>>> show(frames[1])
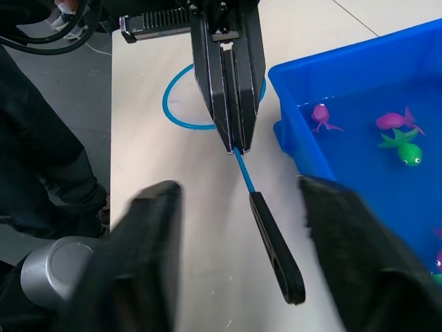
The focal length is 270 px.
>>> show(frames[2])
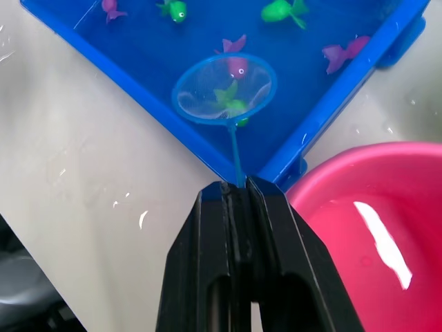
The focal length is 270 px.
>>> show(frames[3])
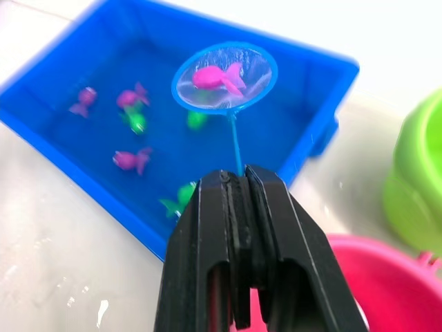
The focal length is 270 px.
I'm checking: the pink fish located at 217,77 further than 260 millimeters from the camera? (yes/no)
No
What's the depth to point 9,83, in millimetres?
Close to 263 millimeters.
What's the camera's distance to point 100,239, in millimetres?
It's about 251 millimeters away.
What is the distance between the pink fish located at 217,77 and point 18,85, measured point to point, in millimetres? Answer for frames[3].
211 millimeters or so.
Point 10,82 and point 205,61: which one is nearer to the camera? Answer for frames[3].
Point 205,61 is closer.
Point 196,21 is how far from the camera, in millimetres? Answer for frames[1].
Roughly 136 millimeters.
